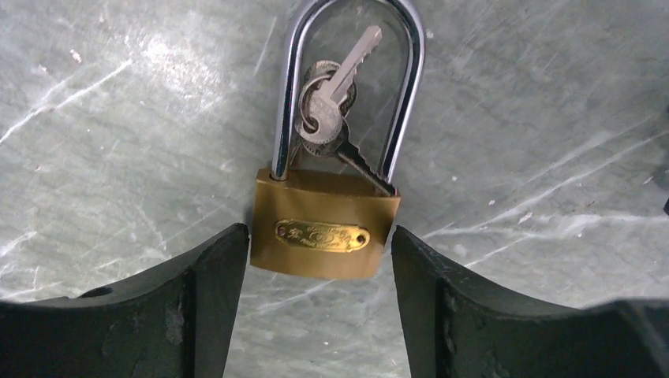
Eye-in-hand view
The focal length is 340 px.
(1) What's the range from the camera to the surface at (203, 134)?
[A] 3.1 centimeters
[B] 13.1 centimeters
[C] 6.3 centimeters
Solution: [B] 13.1 centimeters
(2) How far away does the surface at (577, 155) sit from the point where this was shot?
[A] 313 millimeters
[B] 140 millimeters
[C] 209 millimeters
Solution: [B] 140 millimeters
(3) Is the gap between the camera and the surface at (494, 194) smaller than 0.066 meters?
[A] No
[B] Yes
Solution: [A] No
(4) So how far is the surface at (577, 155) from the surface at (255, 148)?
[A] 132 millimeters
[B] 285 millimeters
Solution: [A] 132 millimeters
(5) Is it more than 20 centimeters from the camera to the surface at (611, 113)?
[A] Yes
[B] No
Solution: [B] No
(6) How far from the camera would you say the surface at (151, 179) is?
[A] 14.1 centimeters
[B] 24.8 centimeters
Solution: [A] 14.1 centimeters
